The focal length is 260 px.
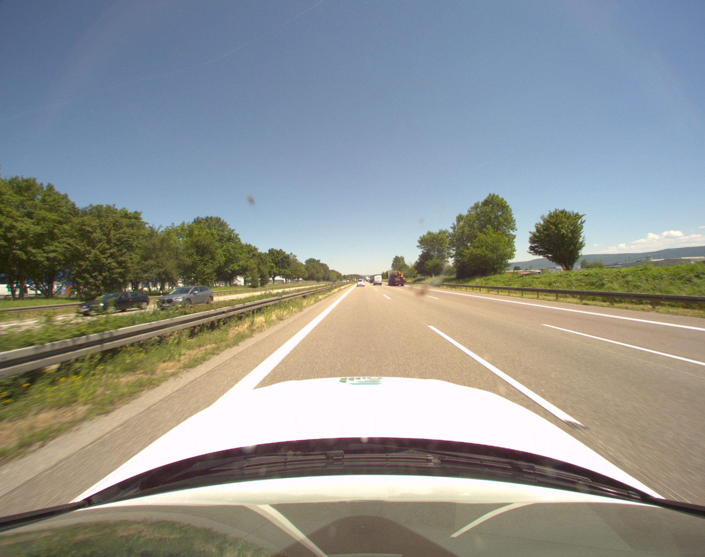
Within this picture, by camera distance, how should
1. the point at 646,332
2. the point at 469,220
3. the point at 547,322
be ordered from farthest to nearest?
the point at 469,220 → the point at 547,322 → the point at 646,332

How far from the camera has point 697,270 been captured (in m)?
13.8

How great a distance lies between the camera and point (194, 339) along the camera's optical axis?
6526 mm

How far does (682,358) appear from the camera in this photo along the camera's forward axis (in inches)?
193

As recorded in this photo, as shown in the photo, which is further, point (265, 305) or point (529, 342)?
point (265, 305)

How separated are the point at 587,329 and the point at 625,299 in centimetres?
1175

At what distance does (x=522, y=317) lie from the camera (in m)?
10.1

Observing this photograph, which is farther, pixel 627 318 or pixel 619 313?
pixel 619 313

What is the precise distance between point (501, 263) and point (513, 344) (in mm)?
40459

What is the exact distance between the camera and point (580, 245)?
27875mm

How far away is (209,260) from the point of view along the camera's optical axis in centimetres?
4430

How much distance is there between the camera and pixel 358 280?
56.9 metres

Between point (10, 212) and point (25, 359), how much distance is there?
3813 cm

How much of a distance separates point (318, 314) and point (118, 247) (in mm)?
27915

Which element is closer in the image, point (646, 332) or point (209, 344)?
point (209, 344)

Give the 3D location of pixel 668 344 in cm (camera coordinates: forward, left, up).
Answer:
(592, -699, -149)

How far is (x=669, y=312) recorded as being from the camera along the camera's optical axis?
11052 millimetres

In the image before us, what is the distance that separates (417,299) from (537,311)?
904cm

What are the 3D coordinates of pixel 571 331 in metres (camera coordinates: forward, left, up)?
(7.47, -6.07, -1.53)

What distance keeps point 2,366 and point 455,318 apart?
418 inches

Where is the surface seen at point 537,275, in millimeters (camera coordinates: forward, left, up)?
(27007, -18428, 193)

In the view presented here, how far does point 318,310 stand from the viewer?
44.8 feet

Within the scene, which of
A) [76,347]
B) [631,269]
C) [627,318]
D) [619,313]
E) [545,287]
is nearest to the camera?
[76,347]
